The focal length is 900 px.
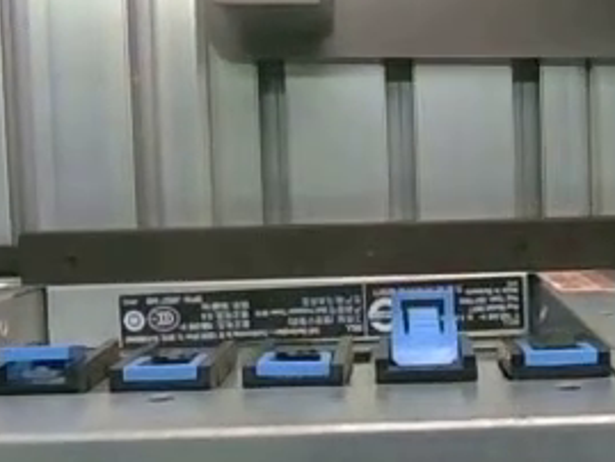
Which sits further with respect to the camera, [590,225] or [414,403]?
[590,225]

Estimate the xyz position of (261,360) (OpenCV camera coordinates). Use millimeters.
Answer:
(-7, 20, 142)

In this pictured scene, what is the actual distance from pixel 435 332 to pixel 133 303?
5.74 inches

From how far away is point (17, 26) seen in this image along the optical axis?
289mm

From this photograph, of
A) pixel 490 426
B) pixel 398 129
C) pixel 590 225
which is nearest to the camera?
pixel 490 426

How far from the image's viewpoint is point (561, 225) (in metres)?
0.261

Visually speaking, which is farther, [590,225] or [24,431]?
[590,225]

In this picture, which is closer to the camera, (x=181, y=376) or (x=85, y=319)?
(x=181, y=376)

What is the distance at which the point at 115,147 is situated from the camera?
0.288 m

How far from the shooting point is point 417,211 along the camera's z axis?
281 millimetres

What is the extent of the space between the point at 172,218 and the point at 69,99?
48 mm

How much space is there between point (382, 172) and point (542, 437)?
0.572ft

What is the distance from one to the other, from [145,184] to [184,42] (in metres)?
0.045

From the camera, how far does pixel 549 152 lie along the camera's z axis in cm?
27.6

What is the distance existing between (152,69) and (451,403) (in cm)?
19.0

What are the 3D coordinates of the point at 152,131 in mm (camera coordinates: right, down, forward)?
(-47, -31, 287)

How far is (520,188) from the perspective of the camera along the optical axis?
0.277 meters

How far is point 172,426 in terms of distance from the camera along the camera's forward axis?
12.1 cm

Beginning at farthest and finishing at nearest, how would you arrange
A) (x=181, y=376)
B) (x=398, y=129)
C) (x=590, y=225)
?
(x=398, y=129) > (x=590, y=225) > (x=181, y=376)

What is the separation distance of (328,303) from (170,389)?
132mm

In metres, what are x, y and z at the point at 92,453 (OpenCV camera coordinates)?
(-0.027, 0.028, 0.120)

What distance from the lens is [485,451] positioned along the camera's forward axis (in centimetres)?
11.4

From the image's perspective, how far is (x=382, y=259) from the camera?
268 mm
